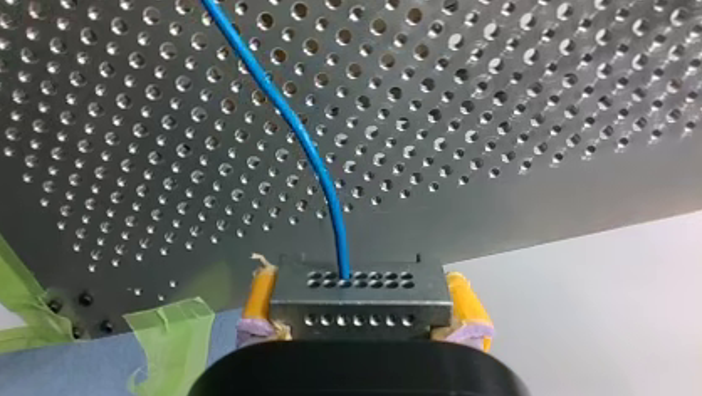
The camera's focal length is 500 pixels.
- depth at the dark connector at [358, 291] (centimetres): 11
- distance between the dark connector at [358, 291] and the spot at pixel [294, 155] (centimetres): 23
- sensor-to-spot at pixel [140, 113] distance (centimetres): 32
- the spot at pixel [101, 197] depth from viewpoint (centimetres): 35
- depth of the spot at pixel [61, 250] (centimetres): 37
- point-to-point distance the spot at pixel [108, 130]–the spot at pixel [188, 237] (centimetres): 9
